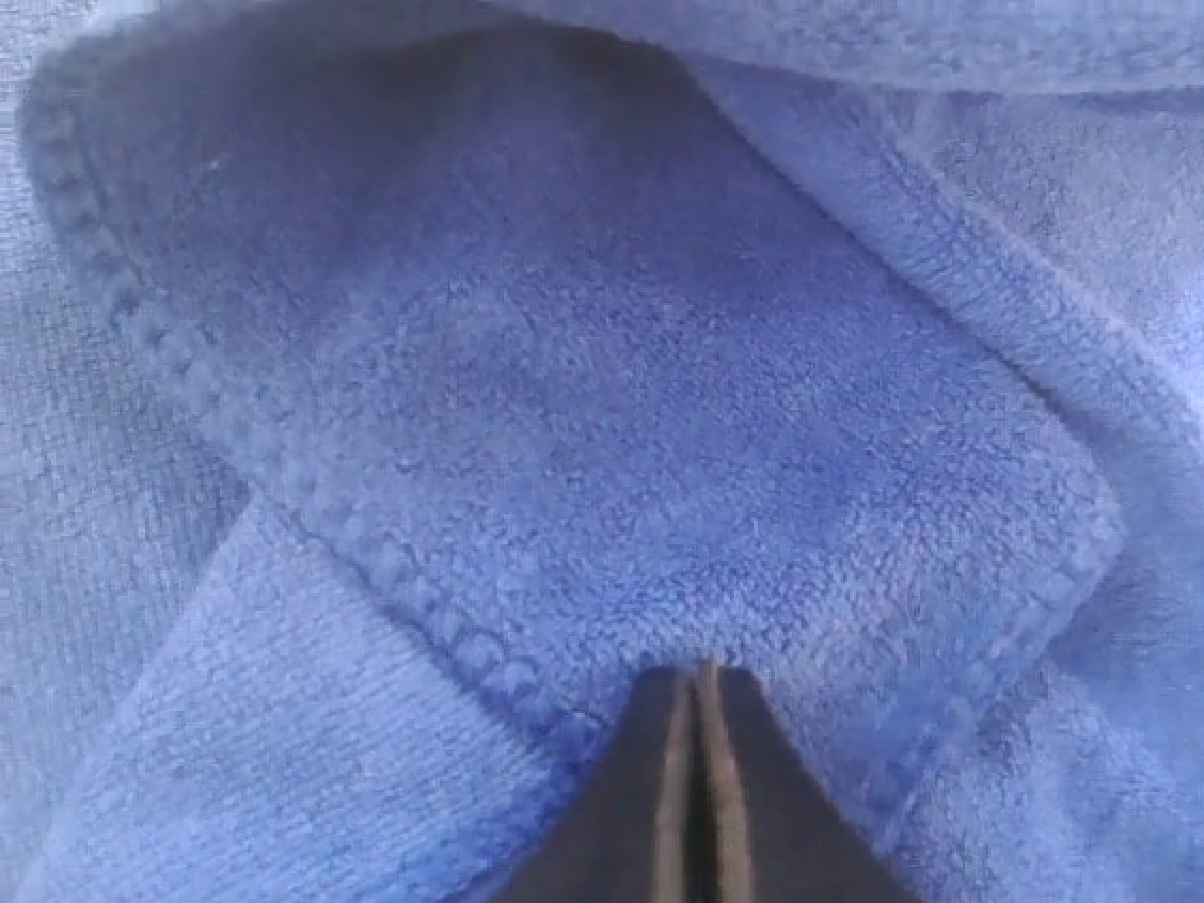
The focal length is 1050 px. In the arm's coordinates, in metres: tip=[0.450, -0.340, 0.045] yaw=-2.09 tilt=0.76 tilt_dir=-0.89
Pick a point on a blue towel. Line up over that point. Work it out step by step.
Blue towel: at (893, 357)
Where the gripper would land: (665, 751)
Offset right in the image ≈ 0.034 m
Offset up in the image ≈ 0.057 m
Image right, in the arm's axes = (cos(yaw), sin(yaw)) = (cos(-2.09), sin(-2.09)) = (-0.496, -0.868)
Image up, in the arm's axes = (-sin(yaw), cos(yaw)) = (0.868, -0.496)
Move = offset right × image right + offset up × image up = 0.034 × (-0.496, -0.868) + 0.057 × (0.868, -0.496) = (0.033, -0.058) m
Goal = tip + move = (0.450, -0.340) + (0.033, -0.058) = (0.483, -0.398) m
Distance to move = √(0.033² + (-0.058)²) = 0.067 m
Lined up before the move (within 0.02 m)? 0.067 ≥ 0.02, so no
